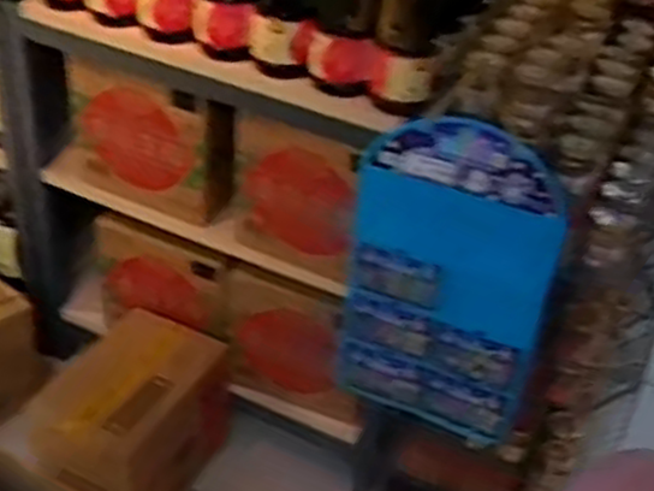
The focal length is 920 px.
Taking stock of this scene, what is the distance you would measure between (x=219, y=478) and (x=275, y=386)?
0.201 meters

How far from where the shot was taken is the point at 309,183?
1512mm

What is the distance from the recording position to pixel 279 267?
164.1cm

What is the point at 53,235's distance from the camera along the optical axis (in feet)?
6.050

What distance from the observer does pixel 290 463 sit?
71.82 inches

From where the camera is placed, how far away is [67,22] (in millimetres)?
1556

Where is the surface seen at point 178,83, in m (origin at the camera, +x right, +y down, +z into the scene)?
(-0.246, -0.268, 1.541)

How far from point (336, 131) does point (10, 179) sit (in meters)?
0.734

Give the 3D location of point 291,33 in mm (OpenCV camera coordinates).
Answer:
(-54, -322, 1406)

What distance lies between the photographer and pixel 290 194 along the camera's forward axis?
5.069 ft

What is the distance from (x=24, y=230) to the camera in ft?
6.149

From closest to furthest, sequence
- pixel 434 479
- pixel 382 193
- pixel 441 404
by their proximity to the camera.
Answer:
pixel 382 193, pixel 441 404, pixel 434 479

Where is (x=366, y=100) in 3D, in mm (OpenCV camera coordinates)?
(60, -221, 1406)

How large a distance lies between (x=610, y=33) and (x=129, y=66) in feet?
2.697

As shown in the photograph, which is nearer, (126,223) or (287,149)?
(287,149)

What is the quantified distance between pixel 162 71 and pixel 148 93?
54 millimetres

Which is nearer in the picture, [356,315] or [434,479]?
[356,315]

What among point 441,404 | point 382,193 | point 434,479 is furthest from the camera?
point 434,479

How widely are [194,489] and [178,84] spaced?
0.745 metres

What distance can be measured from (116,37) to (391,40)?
19.11 inches

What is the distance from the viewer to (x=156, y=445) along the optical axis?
5.406 feet

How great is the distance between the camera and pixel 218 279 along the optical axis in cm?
171.0

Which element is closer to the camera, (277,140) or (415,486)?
(277,140)
